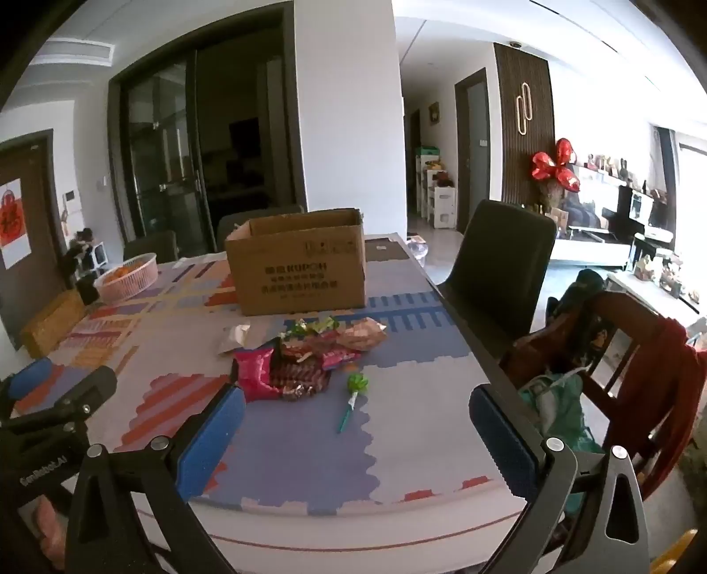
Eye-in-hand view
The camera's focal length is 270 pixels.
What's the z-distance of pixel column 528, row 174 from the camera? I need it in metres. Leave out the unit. 2.057
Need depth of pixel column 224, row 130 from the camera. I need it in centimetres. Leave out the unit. 141.6
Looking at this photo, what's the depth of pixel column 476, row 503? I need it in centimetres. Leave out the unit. 17.2
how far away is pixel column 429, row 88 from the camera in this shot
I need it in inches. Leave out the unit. 128.0
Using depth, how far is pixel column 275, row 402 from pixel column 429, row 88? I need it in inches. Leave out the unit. 189.3
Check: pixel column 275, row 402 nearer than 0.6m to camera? Yes
